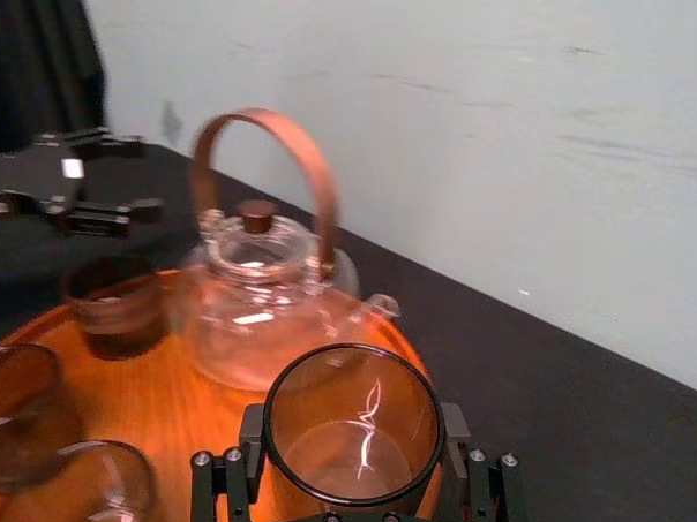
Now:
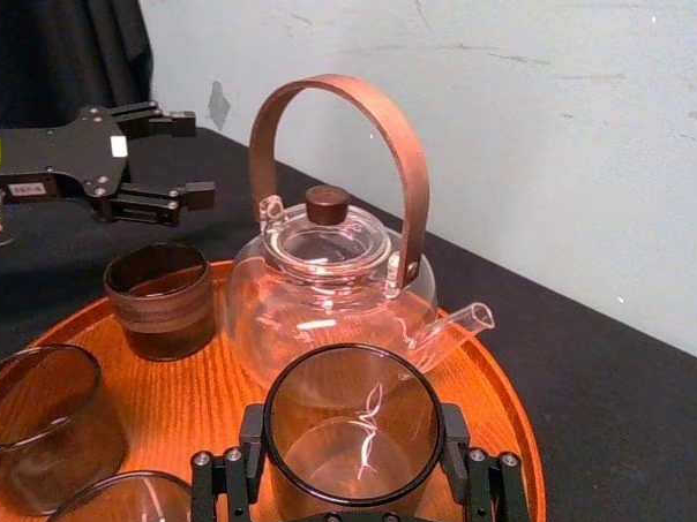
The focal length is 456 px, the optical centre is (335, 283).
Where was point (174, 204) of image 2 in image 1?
[126, 219]
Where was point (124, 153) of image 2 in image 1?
[79, 174]
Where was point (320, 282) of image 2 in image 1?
[255, 283]
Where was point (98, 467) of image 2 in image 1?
[61, 450]
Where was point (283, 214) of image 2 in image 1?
[221, 225]
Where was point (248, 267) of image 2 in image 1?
[193, 275]
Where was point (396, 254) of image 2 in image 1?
[313, 256]
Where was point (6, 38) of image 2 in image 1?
out of view
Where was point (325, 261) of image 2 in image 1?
[259, 264]
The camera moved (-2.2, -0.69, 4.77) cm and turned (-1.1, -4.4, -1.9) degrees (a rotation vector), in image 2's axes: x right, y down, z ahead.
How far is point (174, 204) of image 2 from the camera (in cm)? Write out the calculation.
Same point in image 1: (126, 219)
Lens distortion: small
With the camera's turn undone = (126, 219) rotated by (1.1, 4.4, 1.9) degrees = (169, 206)
Shift in x = 169 − 174 = -5 px, too small to triangulate
Depth by eye ≈ 28.8 cm
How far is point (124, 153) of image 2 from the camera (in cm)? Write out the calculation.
Same point in image 1: (79, 174)
Lens distortion: small
With the camera's turn undone = (79, 174) rotated by (1.1, 4.4, 1.9) degrees = (126, 161)
Shift in y = 161 − 153 = 8 px, too small to triangulate
Depth by eye ≈ 29.7 cm
